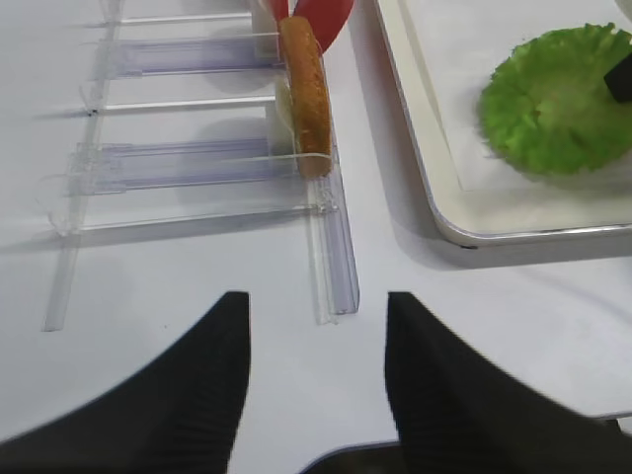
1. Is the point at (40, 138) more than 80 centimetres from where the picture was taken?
no
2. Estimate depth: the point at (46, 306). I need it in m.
It's 0.330 metres away.
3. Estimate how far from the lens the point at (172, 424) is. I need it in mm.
Looks like 62 millimetres.
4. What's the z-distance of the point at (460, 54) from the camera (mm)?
I'd say 455 millimetres.
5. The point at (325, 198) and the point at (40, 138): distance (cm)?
They're about 24.6 centimetres apart.
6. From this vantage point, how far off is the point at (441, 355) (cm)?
8.6 centimetres or so.
